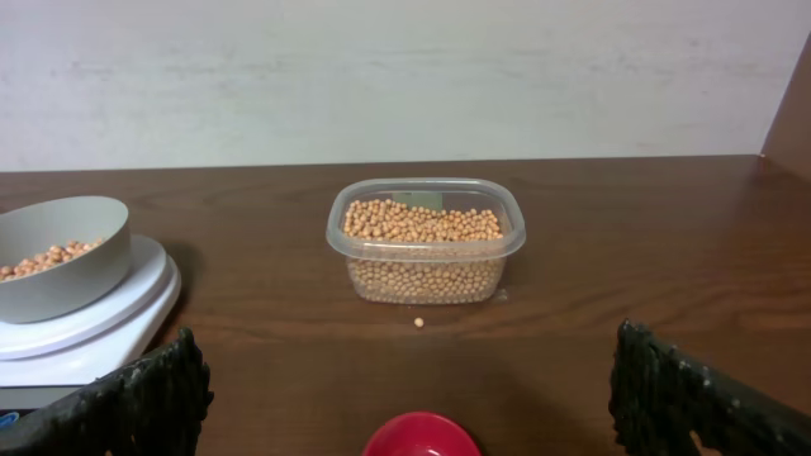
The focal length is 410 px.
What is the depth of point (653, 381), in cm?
7.6
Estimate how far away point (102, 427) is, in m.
0.07
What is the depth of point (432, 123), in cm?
59.5
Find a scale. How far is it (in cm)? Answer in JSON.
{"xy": [63, 350], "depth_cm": 28.6}
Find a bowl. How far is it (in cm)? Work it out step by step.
Pixel: (421, 435)
Opposite edges: (374, 433), (466, 433)
Size in pixels = 466 - 374 = 92 px
Real size ≈ 4.9 cm
Distance = focal length * real size / size in pixels = 410 * 4.9 / 92 = 21.8 cm
